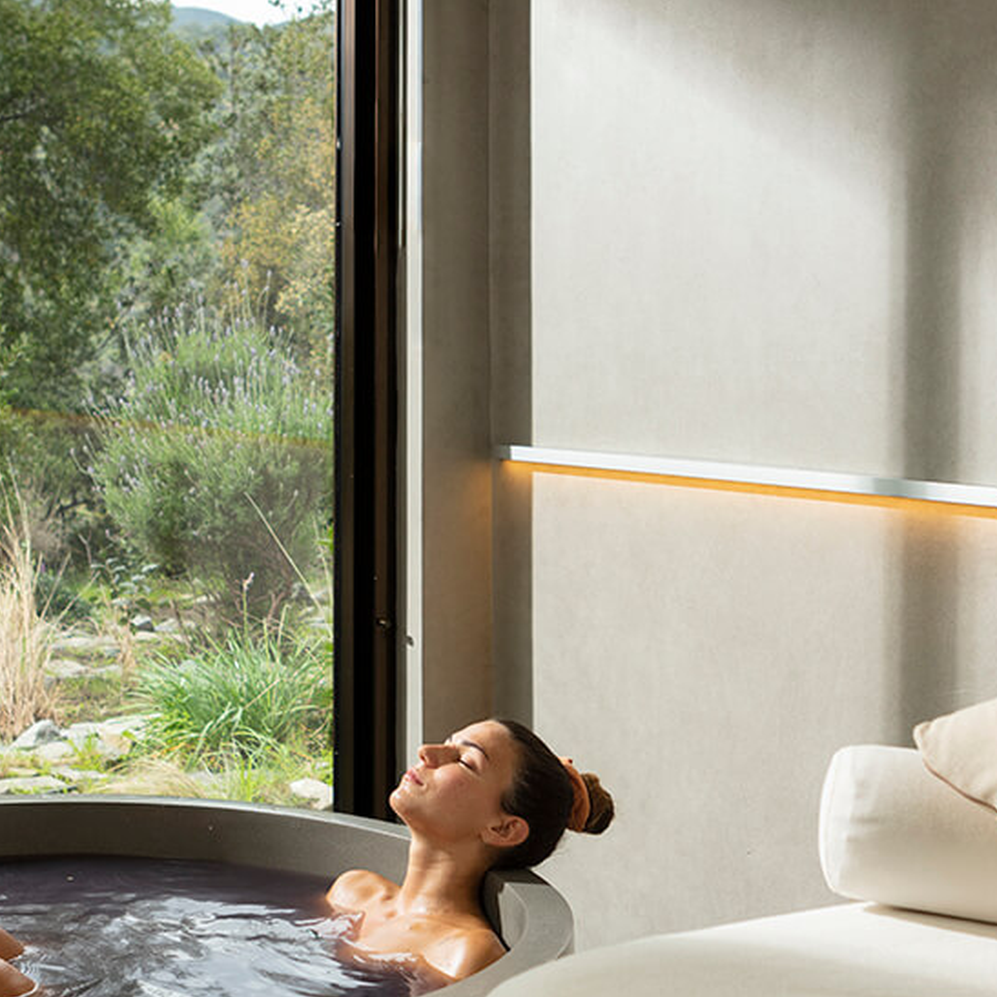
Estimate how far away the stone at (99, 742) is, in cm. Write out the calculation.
Edges: (68, 742), (135, 733)
True size: about 13.2 cm
Apparent size = sqrt((135 - 68)^2 + (742 - 733)^2) = 68 px
Focal length: about 1740 px
Depth = focal length * true size / apparent size = 1740 * 13.2 / 68 = 337.8 cm
